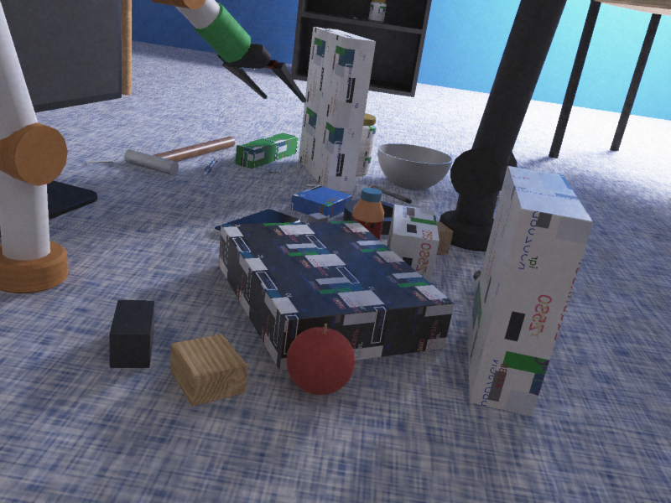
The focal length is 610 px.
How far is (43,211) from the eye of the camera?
2.254 ft

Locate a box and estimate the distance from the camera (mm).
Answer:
(320, 201), 1052 mm

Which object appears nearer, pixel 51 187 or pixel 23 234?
pixel 23 234

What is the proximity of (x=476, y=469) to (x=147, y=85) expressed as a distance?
5.907ft

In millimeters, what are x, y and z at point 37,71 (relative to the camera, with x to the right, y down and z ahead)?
(-442, -267, 907)

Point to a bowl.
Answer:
[411,170]

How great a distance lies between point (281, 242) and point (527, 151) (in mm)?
1279

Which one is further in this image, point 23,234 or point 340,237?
point 340,237

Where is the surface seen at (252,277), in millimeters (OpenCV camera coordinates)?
(-94, 29, 690)

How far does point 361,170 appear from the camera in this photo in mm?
1320

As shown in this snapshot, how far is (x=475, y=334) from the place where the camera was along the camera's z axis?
0.674 meters

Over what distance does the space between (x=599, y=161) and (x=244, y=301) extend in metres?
1.475

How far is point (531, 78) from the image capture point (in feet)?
2.994

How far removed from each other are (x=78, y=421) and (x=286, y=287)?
0.794 feet

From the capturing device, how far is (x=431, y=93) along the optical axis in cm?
277.5

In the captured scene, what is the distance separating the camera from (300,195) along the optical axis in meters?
1.067

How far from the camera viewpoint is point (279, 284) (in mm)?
665

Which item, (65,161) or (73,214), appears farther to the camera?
(73,214)

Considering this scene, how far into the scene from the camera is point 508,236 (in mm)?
571
